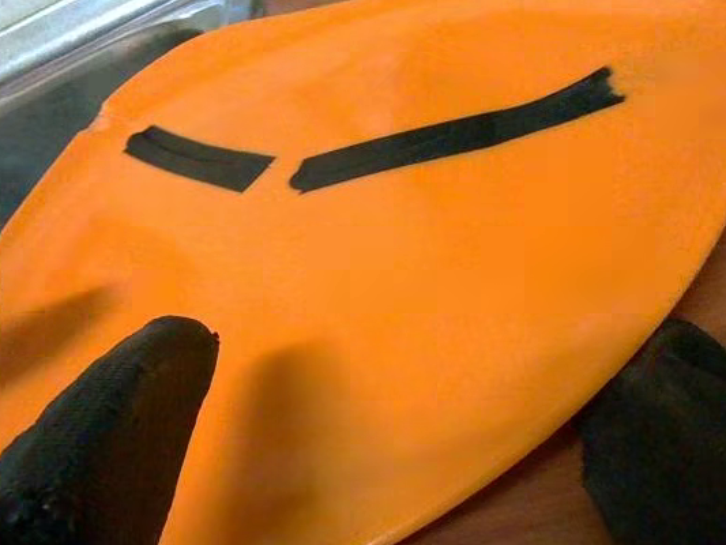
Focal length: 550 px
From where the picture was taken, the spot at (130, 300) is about 0.157 metres away.
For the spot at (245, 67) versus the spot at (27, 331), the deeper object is the spot at (245, 67).
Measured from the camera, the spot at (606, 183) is 0.119 metres away.
